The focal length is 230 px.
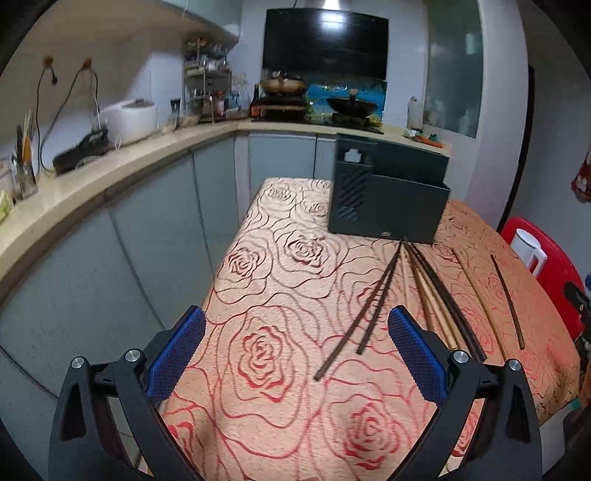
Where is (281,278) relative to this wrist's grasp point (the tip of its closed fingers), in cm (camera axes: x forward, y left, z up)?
(16.4, 1.7, -0.8)

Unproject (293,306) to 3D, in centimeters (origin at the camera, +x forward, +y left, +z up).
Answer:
(25.7, 0.2, -7.0)

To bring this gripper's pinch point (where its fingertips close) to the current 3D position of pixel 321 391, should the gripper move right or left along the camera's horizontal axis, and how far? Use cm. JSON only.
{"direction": "right", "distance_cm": 2.4}

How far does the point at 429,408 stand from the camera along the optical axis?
5.75 inches

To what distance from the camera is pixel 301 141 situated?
1.10 meters

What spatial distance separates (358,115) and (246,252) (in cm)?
125.4

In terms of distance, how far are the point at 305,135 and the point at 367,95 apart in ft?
2.46

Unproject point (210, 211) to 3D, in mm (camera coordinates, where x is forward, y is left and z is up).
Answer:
(1003, 391, 158)

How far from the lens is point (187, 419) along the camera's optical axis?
13.6 centimetres

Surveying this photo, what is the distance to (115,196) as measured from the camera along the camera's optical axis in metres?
0.42

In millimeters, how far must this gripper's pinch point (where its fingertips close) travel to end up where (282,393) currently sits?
103

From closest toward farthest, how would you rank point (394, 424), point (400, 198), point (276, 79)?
point (394, 424) < point (400, 198) < point (276, 79)

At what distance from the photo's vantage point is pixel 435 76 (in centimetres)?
99.3

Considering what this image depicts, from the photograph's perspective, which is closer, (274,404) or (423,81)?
(274,404)

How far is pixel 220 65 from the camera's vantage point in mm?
1149

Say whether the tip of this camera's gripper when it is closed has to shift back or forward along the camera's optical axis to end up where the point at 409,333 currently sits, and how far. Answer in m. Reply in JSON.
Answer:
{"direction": "back", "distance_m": 0.046}

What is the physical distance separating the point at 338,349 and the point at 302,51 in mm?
1674

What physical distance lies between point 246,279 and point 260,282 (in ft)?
0.07

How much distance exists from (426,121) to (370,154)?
147.3 cm

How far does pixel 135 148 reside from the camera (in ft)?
2.08

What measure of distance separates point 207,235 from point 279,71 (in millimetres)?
1255

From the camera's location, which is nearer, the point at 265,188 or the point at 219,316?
the point at 219,316

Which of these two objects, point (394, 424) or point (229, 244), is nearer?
point (394, 424)

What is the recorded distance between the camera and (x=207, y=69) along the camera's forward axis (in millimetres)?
1001

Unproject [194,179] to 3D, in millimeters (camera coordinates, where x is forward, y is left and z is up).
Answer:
(807, 394, 259)

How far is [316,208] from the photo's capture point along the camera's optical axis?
18.54 inches

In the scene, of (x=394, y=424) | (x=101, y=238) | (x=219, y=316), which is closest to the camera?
(x=394, y=424)
